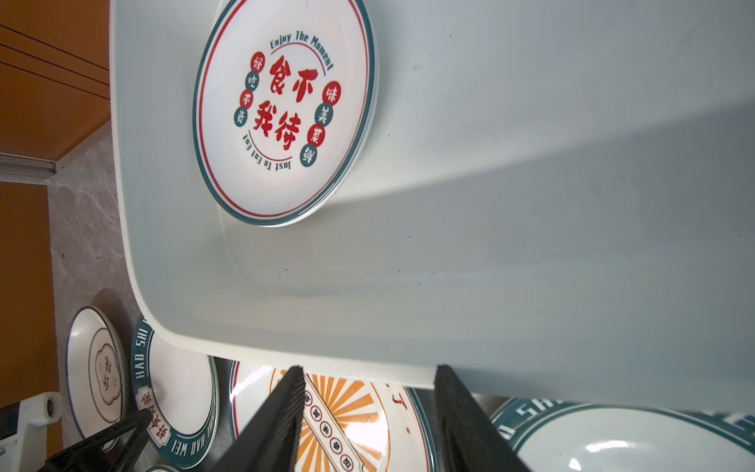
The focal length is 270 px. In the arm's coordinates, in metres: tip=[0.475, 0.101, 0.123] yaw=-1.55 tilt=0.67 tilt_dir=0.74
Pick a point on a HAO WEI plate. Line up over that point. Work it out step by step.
HAO WEI plate: pixel (287, 91)
Spot straight below the gripper: (384, 360)
Gap right in the picture ≈ -0.123 m
Gap up in the picture ≈ 0.165 m
Picture right, in the arm's axes = (cos(yaw), sin(yaw)) = (cos(-1.55), sin(-1.55)) = (0.021, -1.000)
Picture up, in the arm's axes = (-sin(yaw), cos(yaw)) = (1.000, 0.021)
Move = gap right × picture right + gap up × picture up = -0.123 × (0.021, -1.000) + 0.165 × (1.000, 0.021) = (0.162, 0.126) m
Target = tip + move = (0.475, 0.101) + (0.162, 0.126) = (0.637, 0.227) m
Distance to move = √(0.162² + 0.126²) = 0.205 m
Lined up to begin with (within 0.02 m)? 0.205 ≥ 0.02, so no
